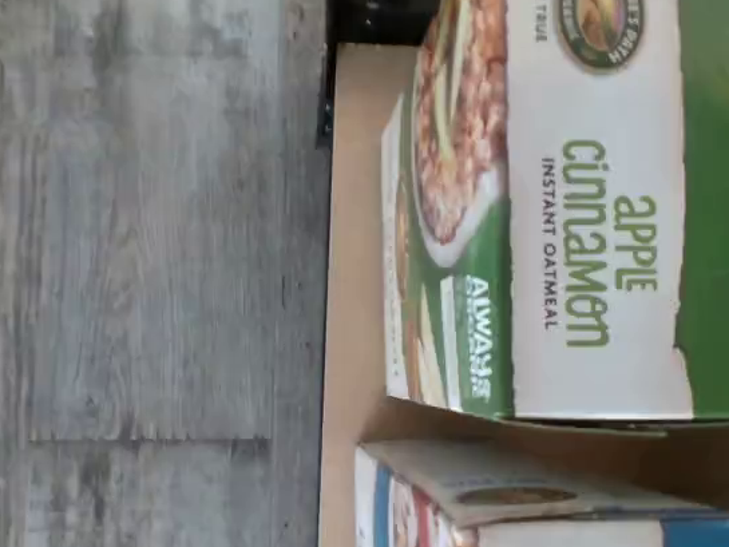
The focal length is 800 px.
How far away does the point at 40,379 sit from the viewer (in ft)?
1.47

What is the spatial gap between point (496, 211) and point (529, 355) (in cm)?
3.3

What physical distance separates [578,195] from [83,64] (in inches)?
14.73

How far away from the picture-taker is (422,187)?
0.860 feet

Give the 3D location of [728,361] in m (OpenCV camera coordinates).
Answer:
(0.083, 0.020, 0.186)

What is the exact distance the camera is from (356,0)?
0.37 m

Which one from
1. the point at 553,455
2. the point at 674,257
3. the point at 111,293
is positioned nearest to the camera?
the point at 674,257

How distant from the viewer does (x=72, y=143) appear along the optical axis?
1.538 feet

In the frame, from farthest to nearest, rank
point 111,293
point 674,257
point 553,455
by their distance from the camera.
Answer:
point 111,293 > point 553,455 > point 674,257

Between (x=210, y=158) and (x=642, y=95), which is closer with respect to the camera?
(x=642, y=95)

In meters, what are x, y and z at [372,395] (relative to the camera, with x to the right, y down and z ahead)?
(0.004, 0.057, 0.379)

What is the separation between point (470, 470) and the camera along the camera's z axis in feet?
0.85

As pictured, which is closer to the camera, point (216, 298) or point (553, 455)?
point (553, 455)

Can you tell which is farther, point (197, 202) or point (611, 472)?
point (197, 202)

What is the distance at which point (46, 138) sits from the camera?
0.47 m

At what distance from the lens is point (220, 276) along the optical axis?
0.46 metres

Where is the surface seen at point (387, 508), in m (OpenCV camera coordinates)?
(0.008, 0.079, 0.269)

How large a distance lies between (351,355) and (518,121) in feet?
0.70

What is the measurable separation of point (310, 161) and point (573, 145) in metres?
0.30

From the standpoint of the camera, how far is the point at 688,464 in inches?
15.11

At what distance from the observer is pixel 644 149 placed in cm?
19.0

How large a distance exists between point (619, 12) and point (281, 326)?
0.990 ft

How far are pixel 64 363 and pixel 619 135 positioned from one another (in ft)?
1.16
